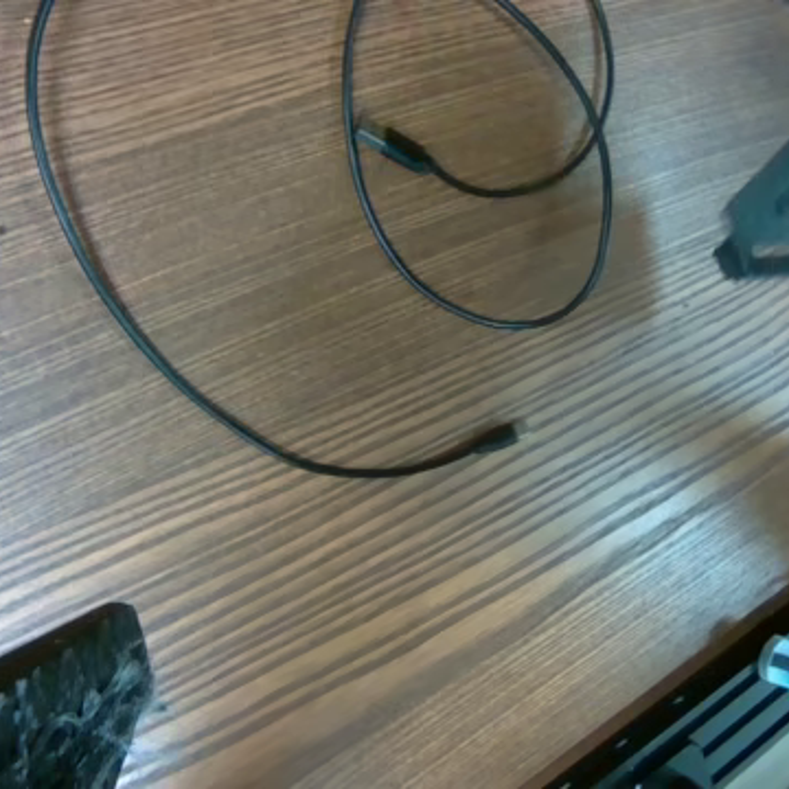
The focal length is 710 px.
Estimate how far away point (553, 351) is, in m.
0.35
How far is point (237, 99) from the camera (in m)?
0.28
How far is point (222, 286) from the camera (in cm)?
28.3
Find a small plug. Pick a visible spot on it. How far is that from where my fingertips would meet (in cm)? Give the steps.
Where the fingertips would meet: pixel (487, 647), depth ~ 9.5 cm
Small plug: pixel (384, 141), depth ~ 30.0 cm
Ahead = object depth - fingertip depth = 30.0 - 9.5 = 20.5 cm
Right of the fingertips ~ -4.6 cm
Down from the fingertips ~ -14.2 cm
Straight-line distance = sqrt(ahead**2 + right**2 + down**2) = sqrt(20.5**2 + (-4.6)**2 + (-14.2)**2) = 25.4 cm
